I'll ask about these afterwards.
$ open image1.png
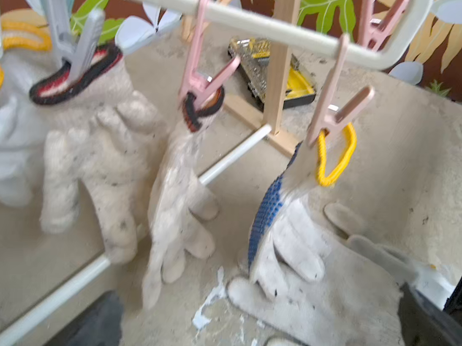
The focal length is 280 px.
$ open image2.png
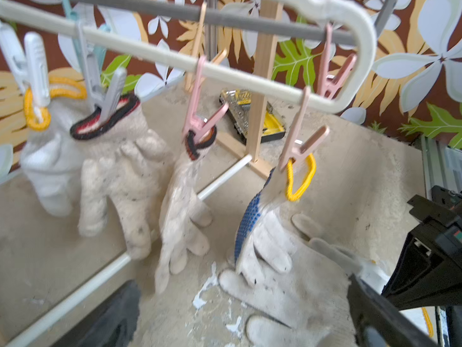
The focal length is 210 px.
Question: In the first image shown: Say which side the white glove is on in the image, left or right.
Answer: left

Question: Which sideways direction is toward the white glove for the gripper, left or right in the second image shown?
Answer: left

